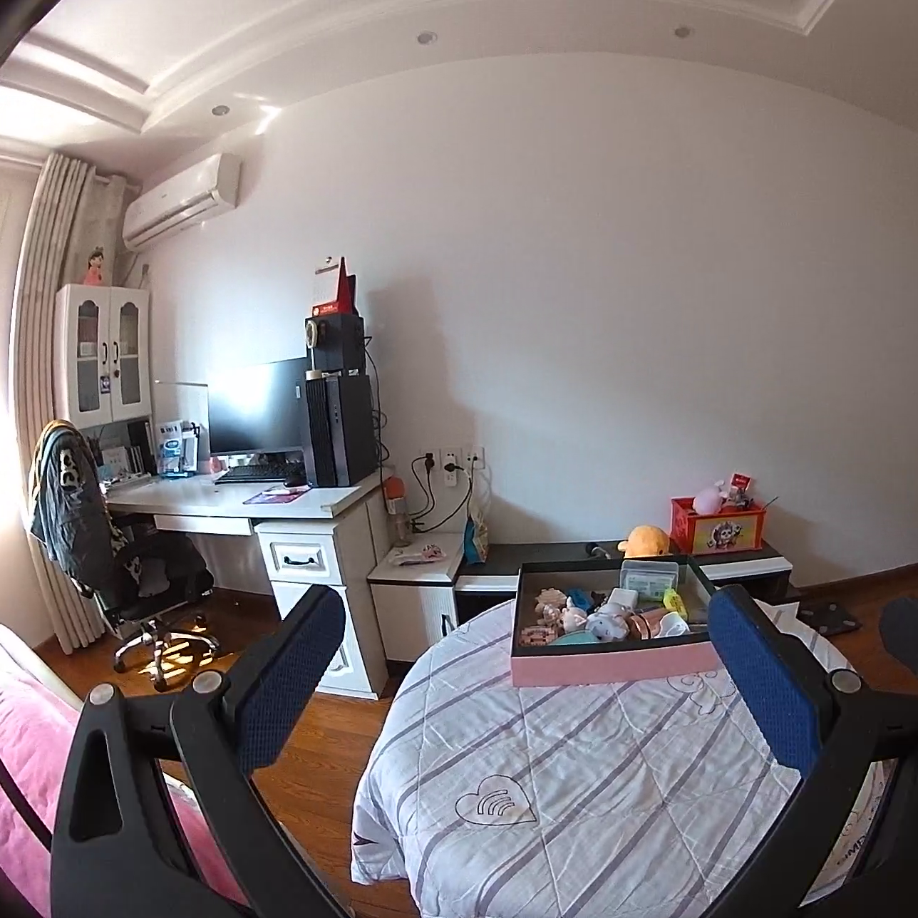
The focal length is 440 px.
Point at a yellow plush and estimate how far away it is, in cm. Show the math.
Position in the image: (646, 540)
Endpoints: (619, 543), (668, 539)
Span in the image = √((668 − 619)² + (543 − 539)²) = 49 px
True span ≈ 17.4 cm
Depth = focal length × true span ÷ span in the image = 440 × 17.4 ÷ 49 = 156.2 cm
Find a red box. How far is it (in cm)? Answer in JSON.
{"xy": [729, 531], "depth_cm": 148.8}
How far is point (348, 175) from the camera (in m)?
1.525
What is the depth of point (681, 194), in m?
1.485
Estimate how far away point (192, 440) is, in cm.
172.7
